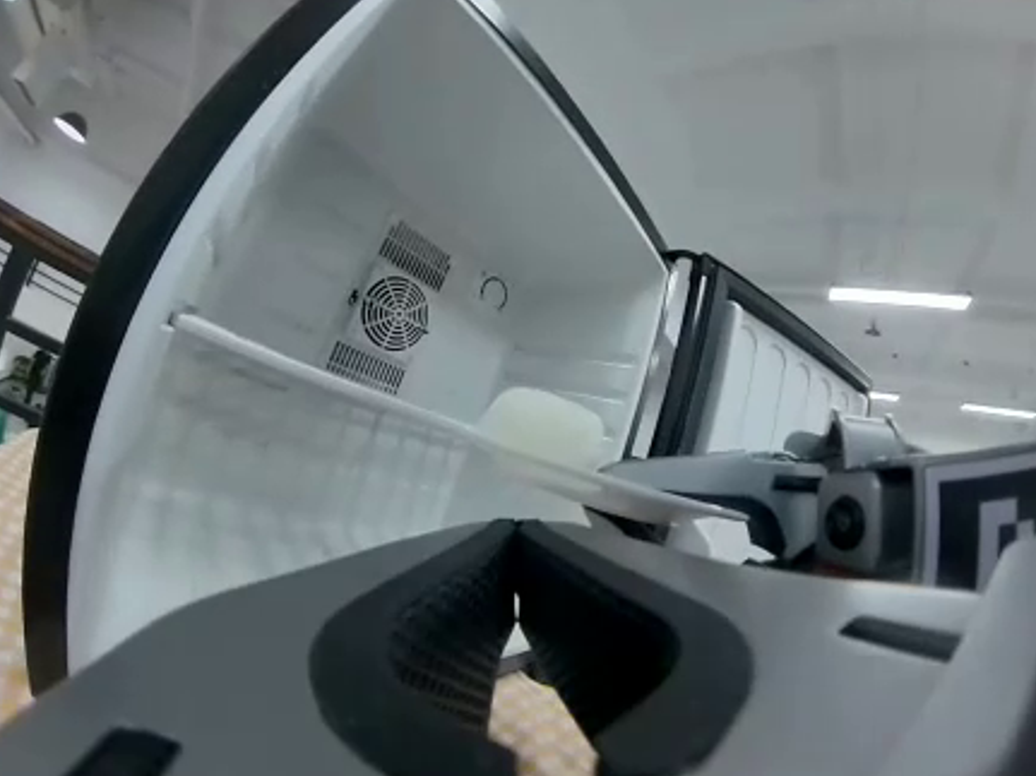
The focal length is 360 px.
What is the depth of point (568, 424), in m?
0.188
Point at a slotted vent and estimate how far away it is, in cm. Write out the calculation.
Pixel: (405, 248)
Edges: (388, 236), (446, 275)
Span in pixels = sqrt((446 - 388)^2 + (275 - 236)^2) = 70 px
True span: about 8.2 cm
Depth = focal length * true span / span in pixels = 360 * 8.2 / 70 = 42.2 cm
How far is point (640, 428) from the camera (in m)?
0.354
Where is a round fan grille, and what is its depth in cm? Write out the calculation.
Pixel: (393, 311)
Edges: (394, 277), (394, 349)
Span in pixels = 349 - 277 = 72 px
True span: about 8.0 cm
Depth = focal length * true span / span in pixels = 360 * 8.0 / 72 = 40.0 cm
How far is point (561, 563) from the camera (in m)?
0.082
